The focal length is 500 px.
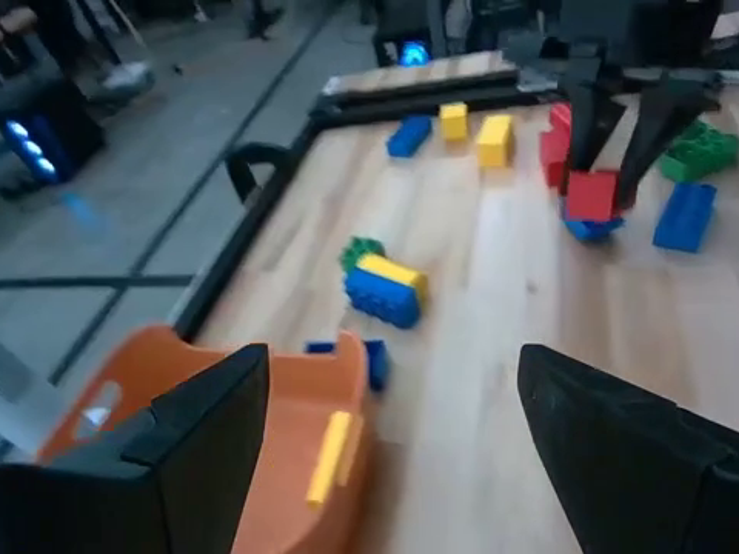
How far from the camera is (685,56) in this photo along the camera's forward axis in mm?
292

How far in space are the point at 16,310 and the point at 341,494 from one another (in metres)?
2.467

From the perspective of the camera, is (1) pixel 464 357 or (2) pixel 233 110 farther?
(2) pixel 233 110

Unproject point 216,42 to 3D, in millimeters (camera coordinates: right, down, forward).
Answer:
(-1412, -2158, 4531)

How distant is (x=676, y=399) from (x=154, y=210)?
8.536ft

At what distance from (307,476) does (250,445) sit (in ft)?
0.892

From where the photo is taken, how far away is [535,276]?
1.395 feet

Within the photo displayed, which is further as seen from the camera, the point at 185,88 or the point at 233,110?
the point at 185,88

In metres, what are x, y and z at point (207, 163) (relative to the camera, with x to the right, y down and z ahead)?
(-0.909, -0.632, 2.756)

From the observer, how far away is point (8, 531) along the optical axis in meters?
0.035

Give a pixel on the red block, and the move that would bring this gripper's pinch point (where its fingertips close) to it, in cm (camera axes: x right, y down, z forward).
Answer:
(591,194), offset (14.1, -7.5, 22.7)

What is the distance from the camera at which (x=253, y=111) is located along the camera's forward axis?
3147 mm

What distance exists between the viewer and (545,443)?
0.096m

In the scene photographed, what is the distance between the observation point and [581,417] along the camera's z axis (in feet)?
0.277

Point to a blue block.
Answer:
[591, 228]

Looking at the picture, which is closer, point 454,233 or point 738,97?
point 454,233

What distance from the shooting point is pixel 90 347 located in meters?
1.854

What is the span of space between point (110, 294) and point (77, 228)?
0.771 meters

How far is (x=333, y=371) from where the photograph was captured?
35.0 centimetres
